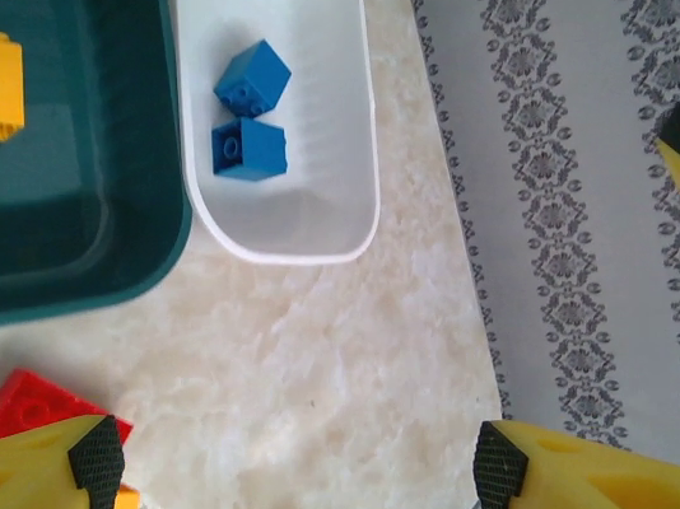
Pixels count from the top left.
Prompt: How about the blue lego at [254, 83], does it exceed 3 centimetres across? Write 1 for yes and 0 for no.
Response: 1

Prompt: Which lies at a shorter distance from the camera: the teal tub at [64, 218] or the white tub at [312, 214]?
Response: The teal tub is the nearer one.

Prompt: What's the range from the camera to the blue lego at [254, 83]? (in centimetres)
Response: Close to 32.5 centimetres.

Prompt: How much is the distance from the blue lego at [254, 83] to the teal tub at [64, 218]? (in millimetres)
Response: About 146 millimetres.

